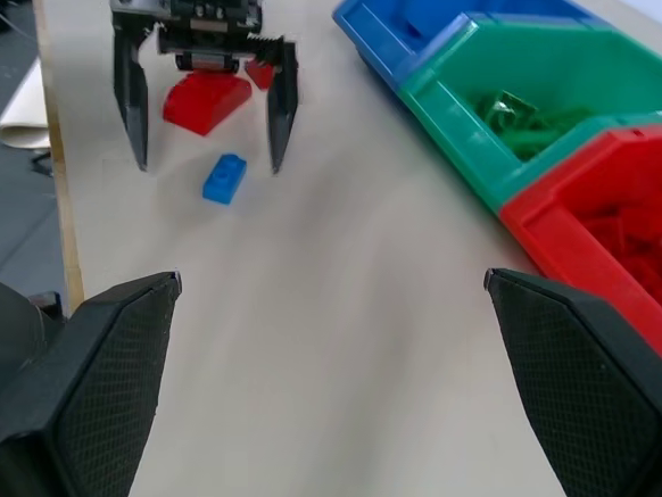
**Question:** In the actual world, the point at (369, 485) is how far from the red block @ (206, 101)?
A: 0.49 m
B: 0.23 m
**Answer:** B: 0.23 m

**Question:** Which has the larger depth value, the point at (585, 371) or the point at (609, 138)?
A: the point at (609, 138)
B: the point at (585, 371)
**Answer:** A: the point at (609, 138)

**Question:** Say the depth of the red block @ (206, 101).
A: 0.13 m
B: 0.60 m
C: 0.28 m
**Answer:** C: 0.28 m

